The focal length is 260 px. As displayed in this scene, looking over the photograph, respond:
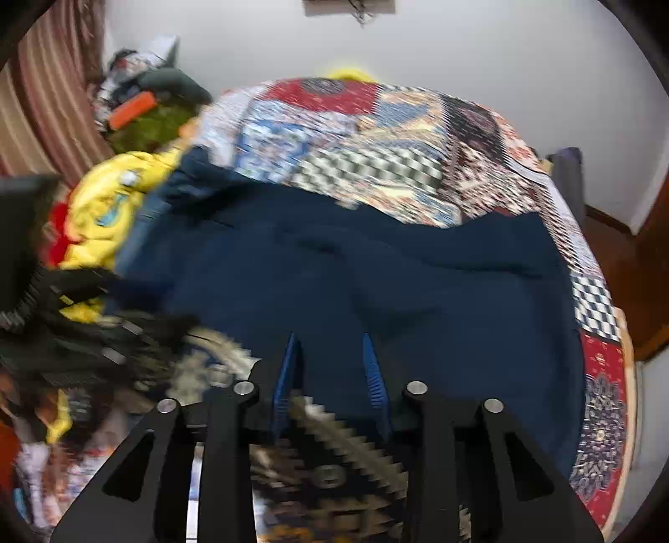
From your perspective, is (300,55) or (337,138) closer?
(337,138)

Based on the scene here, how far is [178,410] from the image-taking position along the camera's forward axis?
0.061m

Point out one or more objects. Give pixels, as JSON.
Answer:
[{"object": "striped curtain", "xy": [46, 92]}]

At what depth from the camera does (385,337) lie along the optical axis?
0.123 metres

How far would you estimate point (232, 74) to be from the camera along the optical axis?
1.037m

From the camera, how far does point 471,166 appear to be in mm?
327

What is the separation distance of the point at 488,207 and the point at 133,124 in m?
1.557

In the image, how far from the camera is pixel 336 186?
12.01 inches

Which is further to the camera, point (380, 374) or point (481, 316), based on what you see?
point (481, 316)

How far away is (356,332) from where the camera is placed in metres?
0.124

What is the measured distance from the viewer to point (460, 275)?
0.144 meters

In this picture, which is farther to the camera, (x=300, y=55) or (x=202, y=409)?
(x=300, y=55)

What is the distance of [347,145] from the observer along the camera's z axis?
0.355 m

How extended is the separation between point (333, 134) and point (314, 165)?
12.0cm

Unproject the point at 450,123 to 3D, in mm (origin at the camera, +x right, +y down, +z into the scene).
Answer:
(208, -255, 340)

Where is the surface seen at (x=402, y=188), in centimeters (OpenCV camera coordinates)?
(8.3, -9.6, 26.2)

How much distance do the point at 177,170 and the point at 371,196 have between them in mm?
333

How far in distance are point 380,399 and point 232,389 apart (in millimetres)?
47
